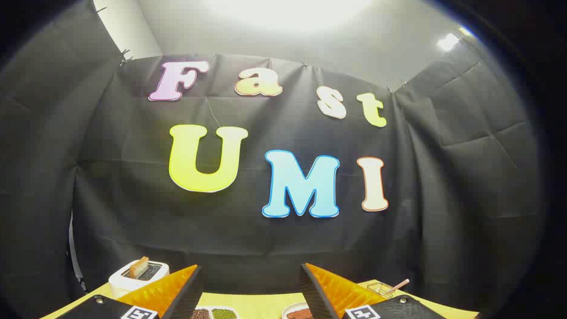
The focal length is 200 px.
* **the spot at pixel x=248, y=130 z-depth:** 0.815 m
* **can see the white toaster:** yes
